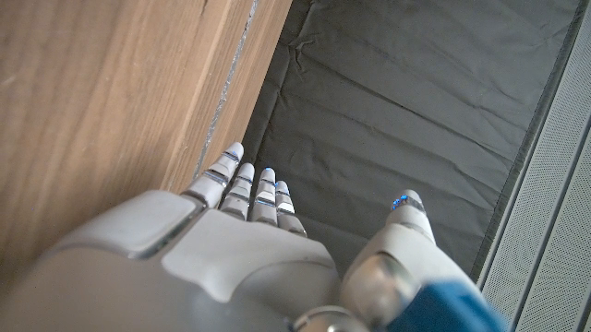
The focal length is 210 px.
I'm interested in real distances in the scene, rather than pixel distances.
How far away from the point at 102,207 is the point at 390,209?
629 millimetres

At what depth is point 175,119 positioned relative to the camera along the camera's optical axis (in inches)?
8.04

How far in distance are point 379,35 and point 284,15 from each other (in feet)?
0.883

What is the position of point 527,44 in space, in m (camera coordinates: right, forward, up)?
(0.700, 0.633, 0.364)

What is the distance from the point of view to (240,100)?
1.308 feet

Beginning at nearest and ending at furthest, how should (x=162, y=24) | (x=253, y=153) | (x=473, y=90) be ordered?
(x=162, y=24), (x=253, y=153), (x=473, y=90)

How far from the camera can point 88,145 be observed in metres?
0.121

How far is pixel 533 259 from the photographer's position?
1102 mm

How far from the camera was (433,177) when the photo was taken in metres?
0.626

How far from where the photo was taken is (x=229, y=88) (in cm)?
31.9

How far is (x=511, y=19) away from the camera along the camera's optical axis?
2.044 feet

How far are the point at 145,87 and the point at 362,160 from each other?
53.8 centimetres

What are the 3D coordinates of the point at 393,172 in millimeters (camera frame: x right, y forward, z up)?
(281, 611, 1)

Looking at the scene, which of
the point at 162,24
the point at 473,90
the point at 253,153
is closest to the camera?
the point at 162,24

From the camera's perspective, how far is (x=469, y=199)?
64.3 cm

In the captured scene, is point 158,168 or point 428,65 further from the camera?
point 428,65

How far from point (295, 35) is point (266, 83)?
0.143m

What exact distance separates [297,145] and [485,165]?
587 millimetres

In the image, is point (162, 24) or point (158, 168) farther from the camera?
point (158, 168)

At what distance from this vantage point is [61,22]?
8.8 centimetres

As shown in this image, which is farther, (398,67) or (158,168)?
(398,67)

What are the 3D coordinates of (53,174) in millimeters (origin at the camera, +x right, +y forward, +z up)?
(-127, 107, -1)

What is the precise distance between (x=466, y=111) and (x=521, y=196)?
3.600 ft
